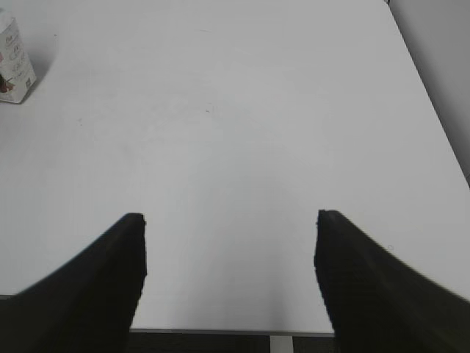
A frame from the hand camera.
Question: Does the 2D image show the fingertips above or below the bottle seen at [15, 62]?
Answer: The fingertips appear below the bottle seen at [15, 62] in the 2D image.

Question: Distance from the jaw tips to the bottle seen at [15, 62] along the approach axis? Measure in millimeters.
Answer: Something like 329 mm.

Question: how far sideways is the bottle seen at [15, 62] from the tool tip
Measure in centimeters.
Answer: I'd say 24.1 cm left.

